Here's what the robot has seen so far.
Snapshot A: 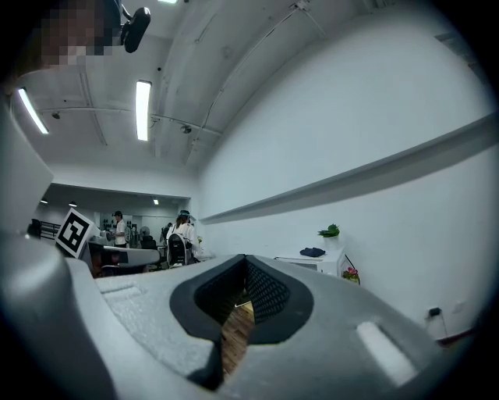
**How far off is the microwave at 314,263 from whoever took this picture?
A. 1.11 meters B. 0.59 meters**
B

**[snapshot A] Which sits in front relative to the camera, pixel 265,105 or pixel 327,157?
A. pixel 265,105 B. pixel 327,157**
B

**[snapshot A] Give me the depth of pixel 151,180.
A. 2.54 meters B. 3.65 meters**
A

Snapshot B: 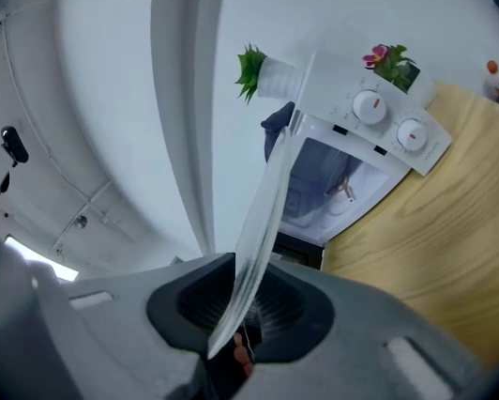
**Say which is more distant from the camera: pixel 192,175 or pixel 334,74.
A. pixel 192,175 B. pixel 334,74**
A

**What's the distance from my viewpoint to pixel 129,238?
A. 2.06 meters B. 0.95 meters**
A

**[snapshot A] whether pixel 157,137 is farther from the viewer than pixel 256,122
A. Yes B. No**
A

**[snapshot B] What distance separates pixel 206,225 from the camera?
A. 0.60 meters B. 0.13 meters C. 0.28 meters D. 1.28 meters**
D

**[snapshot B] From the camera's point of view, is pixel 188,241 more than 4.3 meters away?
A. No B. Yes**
A

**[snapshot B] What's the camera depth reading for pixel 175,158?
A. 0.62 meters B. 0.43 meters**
A

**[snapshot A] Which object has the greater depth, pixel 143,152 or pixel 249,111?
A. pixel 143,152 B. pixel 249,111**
A

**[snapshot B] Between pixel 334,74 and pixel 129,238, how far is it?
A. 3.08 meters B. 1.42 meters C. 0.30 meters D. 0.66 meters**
A

